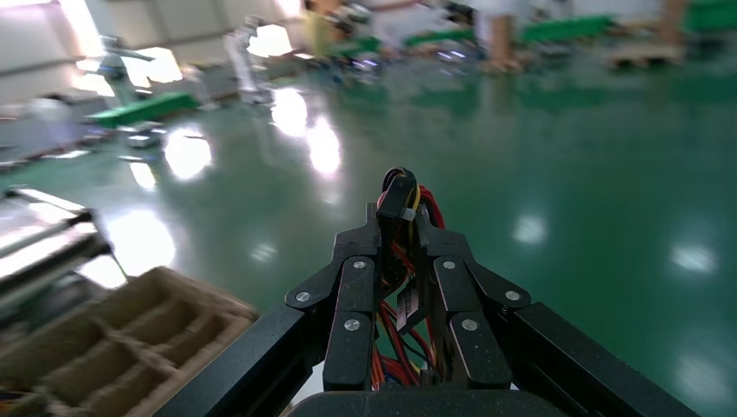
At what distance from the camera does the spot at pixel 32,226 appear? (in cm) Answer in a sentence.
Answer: The spot at pixel 32,226 sits about 116.3 centimetres away.
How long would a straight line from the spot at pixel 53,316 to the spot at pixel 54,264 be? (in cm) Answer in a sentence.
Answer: It comes to 60.0 centimetres.
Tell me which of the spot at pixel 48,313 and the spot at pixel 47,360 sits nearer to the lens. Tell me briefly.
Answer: The spot at pixel 47,360.
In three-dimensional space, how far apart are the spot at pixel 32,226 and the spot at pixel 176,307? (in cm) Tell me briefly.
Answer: 97.6 centimetres
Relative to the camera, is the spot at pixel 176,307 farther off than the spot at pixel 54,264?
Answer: No
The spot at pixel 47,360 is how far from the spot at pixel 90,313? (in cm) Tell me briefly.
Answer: Just about 7.4 centimetres.
